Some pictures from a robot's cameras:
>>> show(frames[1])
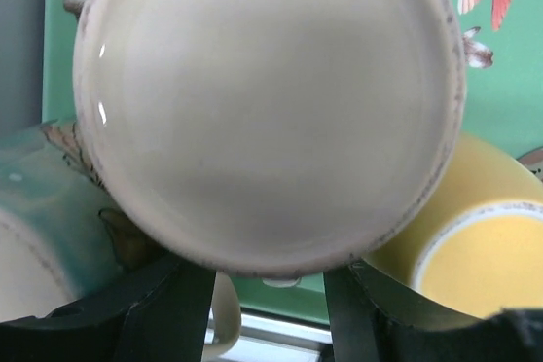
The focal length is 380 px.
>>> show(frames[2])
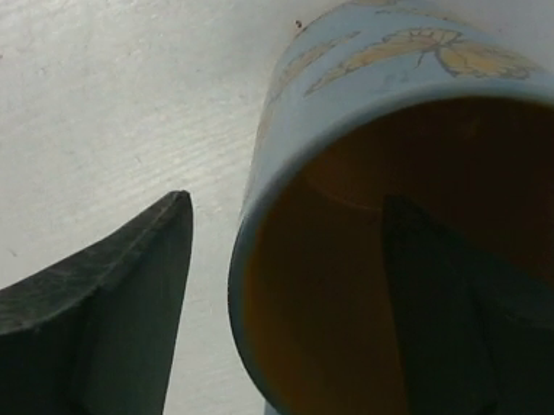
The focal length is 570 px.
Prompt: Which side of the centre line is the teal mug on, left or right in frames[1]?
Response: Left.

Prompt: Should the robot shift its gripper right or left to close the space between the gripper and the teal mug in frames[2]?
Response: Right.

